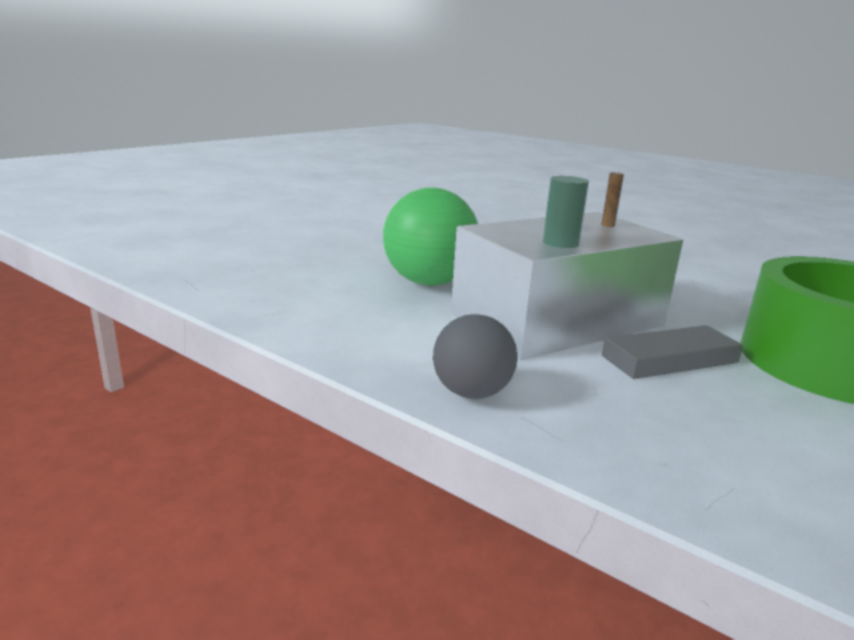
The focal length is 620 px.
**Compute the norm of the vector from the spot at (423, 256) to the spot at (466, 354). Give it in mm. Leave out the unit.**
138

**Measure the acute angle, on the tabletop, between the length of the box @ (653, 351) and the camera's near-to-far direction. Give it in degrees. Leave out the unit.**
68

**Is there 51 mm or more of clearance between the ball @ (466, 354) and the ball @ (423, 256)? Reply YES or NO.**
YES

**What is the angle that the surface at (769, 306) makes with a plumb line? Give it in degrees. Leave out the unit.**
0

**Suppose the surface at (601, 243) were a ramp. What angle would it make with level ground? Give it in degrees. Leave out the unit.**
1

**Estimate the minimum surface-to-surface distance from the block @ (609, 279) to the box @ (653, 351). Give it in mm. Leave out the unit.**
15

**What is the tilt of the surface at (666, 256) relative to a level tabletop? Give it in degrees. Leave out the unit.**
90

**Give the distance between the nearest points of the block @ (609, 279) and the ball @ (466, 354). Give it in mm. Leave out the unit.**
27

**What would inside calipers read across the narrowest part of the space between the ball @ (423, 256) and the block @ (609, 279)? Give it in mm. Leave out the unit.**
21

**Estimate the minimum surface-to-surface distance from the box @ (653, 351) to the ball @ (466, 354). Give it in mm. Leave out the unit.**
67

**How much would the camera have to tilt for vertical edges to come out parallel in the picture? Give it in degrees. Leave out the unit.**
23

